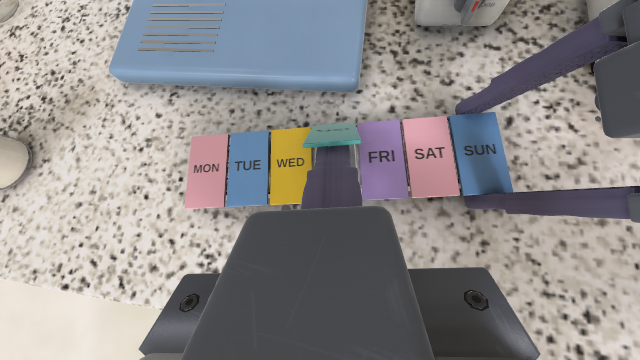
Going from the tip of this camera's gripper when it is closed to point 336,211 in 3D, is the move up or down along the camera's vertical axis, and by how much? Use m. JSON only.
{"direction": "down", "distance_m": 0.025}

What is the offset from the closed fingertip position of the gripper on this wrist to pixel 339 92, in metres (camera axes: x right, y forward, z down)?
(0.011, 0.085, -0.073)

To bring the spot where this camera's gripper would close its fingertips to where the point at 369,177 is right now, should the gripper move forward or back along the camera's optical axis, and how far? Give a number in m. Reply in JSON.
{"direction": "forward", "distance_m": 0.032}

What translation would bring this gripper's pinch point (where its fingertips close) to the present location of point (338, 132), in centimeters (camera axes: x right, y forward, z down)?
(0.4, 0.8, -1.6)

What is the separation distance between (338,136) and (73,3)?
1.460ft

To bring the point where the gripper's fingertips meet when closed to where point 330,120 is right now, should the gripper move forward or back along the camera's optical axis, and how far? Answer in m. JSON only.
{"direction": "forward", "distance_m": 0.078}

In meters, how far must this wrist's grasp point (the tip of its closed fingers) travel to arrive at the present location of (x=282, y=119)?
0.108

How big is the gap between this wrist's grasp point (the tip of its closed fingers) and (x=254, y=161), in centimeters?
8.2

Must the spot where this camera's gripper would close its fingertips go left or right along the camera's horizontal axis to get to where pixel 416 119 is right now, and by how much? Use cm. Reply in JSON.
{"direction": "right", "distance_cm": 7.3}

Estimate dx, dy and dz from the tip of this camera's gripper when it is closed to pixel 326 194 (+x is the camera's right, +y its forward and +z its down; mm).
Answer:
(-7, -56, 26)

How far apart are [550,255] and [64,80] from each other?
55.0 cm

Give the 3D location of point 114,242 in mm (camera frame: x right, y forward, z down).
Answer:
(-207, 241, 63)

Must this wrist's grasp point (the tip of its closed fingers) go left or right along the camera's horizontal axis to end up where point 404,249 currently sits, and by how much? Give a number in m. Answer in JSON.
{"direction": "right", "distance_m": 0.064}

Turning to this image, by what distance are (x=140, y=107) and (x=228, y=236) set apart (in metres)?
0.188

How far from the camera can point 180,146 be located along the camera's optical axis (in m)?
0.259

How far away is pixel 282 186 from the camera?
0.676 ft

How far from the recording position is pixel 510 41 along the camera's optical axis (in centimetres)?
24.3

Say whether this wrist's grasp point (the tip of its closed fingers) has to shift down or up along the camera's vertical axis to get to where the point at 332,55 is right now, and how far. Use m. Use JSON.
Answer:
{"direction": "up", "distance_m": 0.103}

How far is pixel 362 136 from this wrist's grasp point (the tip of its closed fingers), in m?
0.053

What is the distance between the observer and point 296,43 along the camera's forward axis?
24.3 cm
